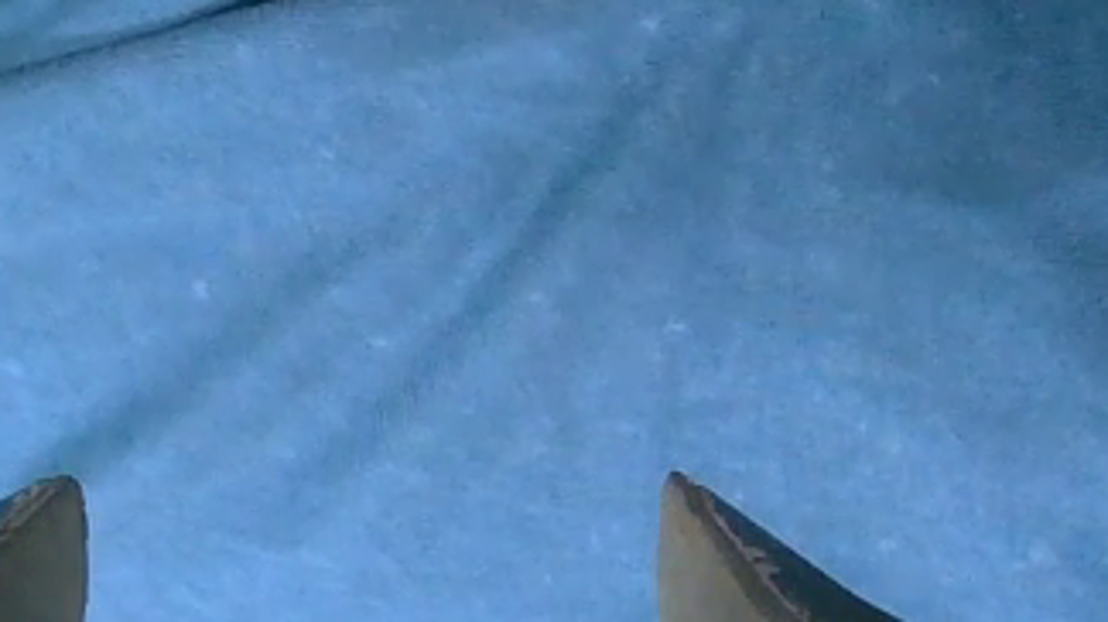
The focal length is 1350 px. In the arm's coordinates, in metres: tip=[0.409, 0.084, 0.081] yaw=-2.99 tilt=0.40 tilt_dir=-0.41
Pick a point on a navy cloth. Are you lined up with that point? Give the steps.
Navy cloth: pixel (391, 42)
Going straight down, the gripper lands at: (532, 211)
Error right in the image ≈ -0.022 m
Error up in the image ≈ 0.024 m
Image right, in the arm's axes = (cos(yaw), sin(yaw)) = (cos(-2.99), sin(-2.99)) = (-0.989, -0.151)
Image up, in the arm's axes = (-sin(yaw), cos(yaw)) = (0.151, -0.989)
Move = error right × image right + error up × image up = -0.022 × (-0.989, -0.151) + 0.024 × (0.151, -0.989) = (0.025, -0.020) m
New position = tip + move = (0.409, 0.084) + (0.025, -0.020) = (0.434, 0.064) m
Length of the move = √(0.025² + (-0.020)²) = 0.032 m
Lined up (within 0.02 m)? 0.032 ≥ 0.02, so no
